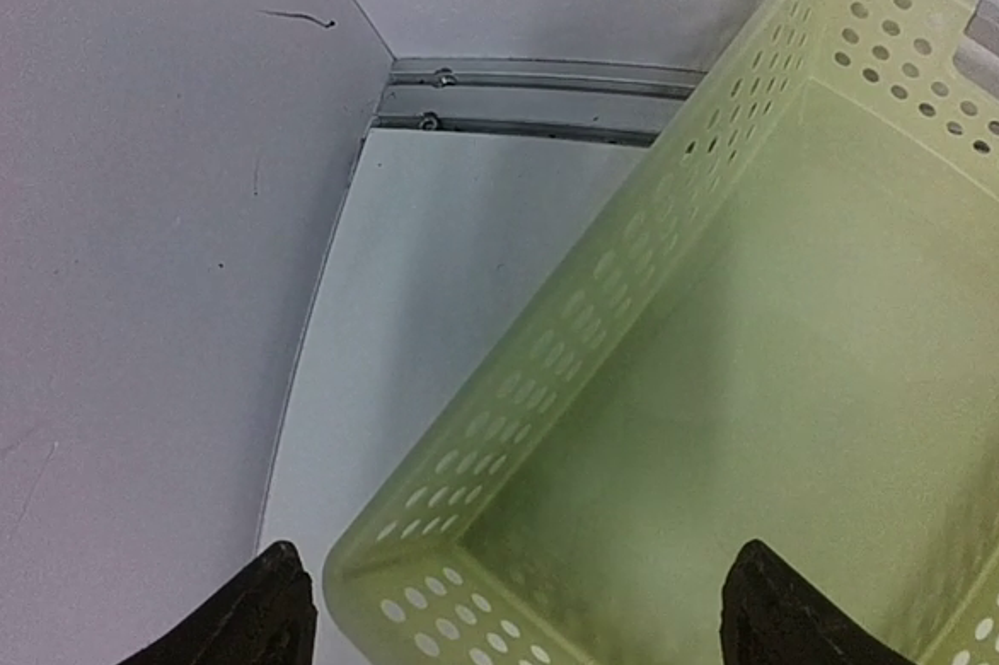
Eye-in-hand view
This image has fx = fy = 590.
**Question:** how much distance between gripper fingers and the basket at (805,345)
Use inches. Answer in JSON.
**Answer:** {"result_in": 7}

